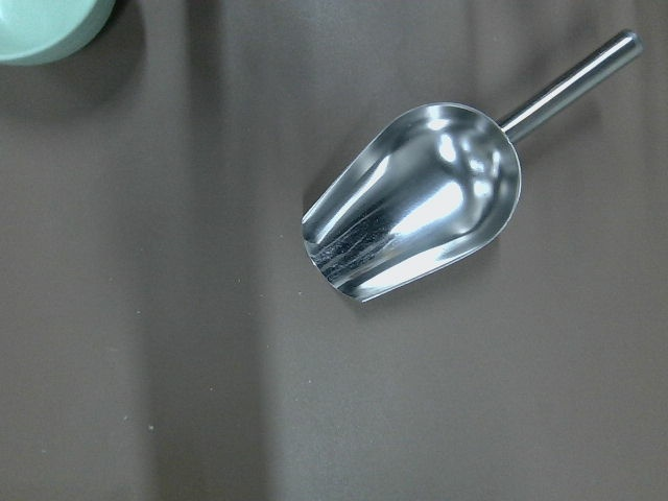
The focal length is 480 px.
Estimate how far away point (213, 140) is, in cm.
33.8
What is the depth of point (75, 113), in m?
0.337
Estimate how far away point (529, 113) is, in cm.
29.4
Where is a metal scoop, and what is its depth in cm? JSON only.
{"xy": [430, 192], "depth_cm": 31.5}
